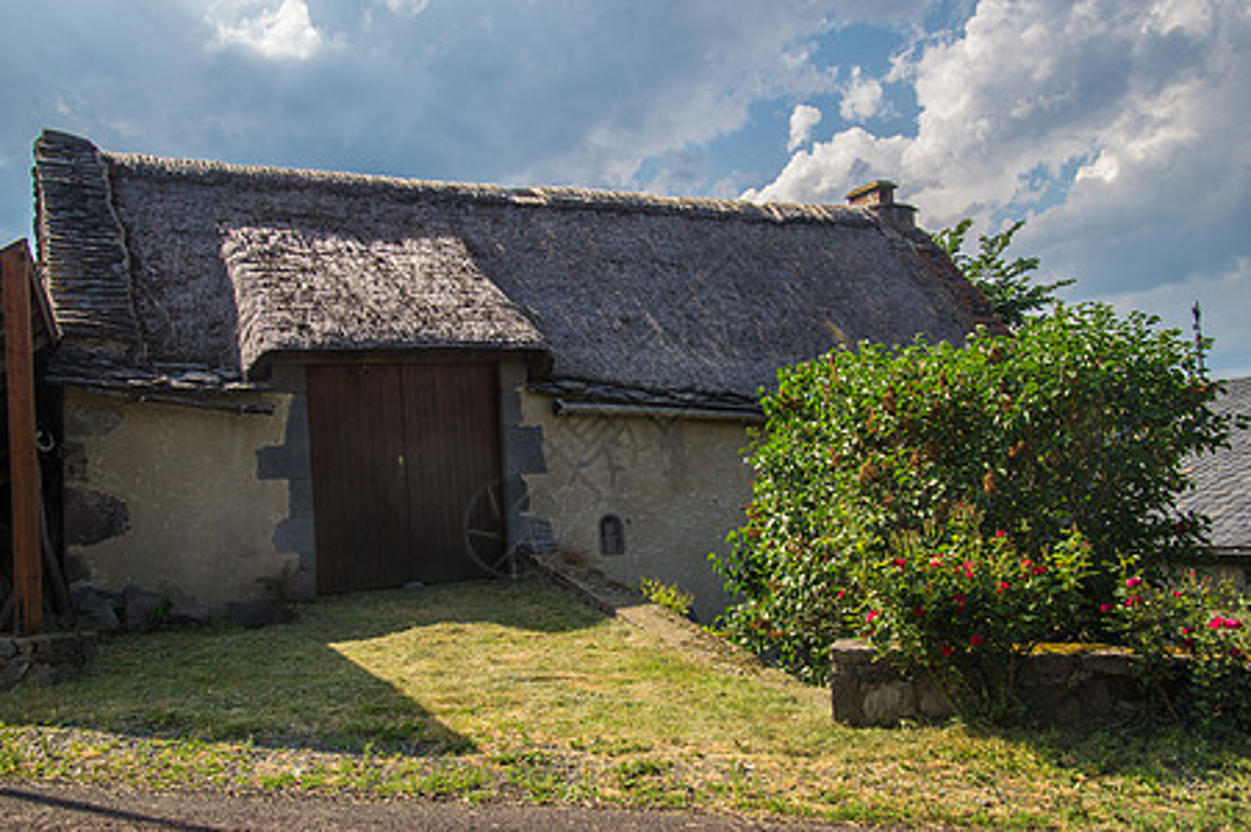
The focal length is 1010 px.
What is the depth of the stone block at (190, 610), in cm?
781.6
